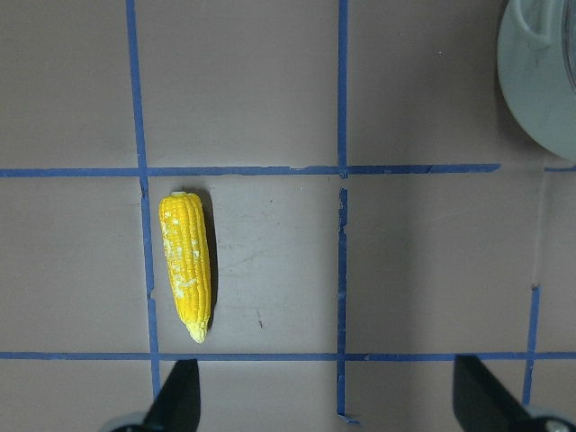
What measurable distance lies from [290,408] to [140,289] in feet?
0.81

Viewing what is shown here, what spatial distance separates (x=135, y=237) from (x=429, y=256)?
0.36 metres

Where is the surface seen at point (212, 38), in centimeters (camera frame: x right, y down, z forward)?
(-8.7, -20.3, 47.1)

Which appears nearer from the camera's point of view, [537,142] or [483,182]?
[537,142]

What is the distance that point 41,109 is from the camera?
19.19 inches

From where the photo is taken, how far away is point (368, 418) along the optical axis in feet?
1.80

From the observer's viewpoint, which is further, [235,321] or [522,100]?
[235,321]

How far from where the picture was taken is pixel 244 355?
536 mm

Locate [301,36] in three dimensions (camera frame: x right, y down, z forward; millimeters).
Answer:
(12, -204, 469)

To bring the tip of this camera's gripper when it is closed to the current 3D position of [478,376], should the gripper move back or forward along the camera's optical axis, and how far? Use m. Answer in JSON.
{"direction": "back", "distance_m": 0.033}

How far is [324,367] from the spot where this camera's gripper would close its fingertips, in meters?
0.40

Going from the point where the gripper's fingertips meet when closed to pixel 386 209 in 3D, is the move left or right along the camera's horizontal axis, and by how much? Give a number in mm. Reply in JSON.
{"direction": "right", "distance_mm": 103}

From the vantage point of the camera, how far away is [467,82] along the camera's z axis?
0.47 metres

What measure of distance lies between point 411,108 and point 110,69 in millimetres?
349

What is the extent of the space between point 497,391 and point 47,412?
0.62 metres

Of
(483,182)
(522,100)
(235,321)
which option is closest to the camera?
(522,100)

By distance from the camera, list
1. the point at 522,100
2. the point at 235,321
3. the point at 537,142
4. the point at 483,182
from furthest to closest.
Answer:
the point at 235,321
the point at 483,182
the point at 537,142
the point at 522,100

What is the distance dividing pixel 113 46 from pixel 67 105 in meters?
0.09

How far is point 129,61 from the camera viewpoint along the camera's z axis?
0.48m

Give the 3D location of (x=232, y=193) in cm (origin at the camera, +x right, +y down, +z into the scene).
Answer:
(-6.9, -3.0, 50.2)

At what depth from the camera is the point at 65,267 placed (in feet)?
1.71

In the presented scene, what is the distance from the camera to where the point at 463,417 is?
136mm

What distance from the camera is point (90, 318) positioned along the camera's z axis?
53.2cm

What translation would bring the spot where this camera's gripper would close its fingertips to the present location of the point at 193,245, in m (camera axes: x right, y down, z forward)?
(-0.121, -0.026, 0.310)

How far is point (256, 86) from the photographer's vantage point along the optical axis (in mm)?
479

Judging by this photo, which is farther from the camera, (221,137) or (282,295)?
(282,295)

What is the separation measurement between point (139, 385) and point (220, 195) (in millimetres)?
274
